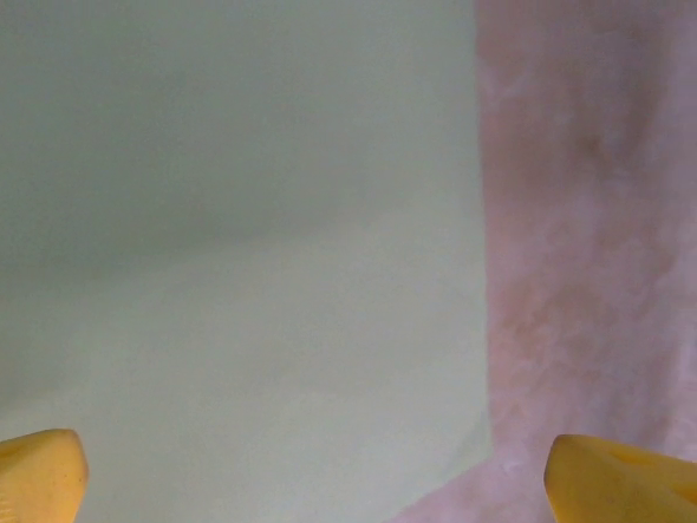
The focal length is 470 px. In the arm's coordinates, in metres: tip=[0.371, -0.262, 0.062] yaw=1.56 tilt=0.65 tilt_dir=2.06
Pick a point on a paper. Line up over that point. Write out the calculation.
Paper: pixel (214, 272)
Where the gripper would land: (223, 385)
Gap right in the image ≈ -0.002 m
Gap up in the image ≈ 0.033 m
Image right, in the arm's axes = (cos(yaw), sin(yaw)) = (cos(1.56), sin(1.56)) = (0.011, 1.000)
Image up, in the arm's axes = (-sin(yaw), cos(yaw)) = (-1.000, 0.011)
Move = gap right × image right + gap up × image up = -0.002 × (0.011, 1.000) + 0.033 × (-1.000, 0.011) = (-0.033, -0.002) m
Target = tip + move = (0.371, -0.262) + (-0.033, -0.002) = (0.338, -0.264) m
Distance to move = √((-0.033)² + (-0.002)²) = 0.033 m
Lined up before the move (within 0.02 m)? 0.033 ≥ 0.02, so no
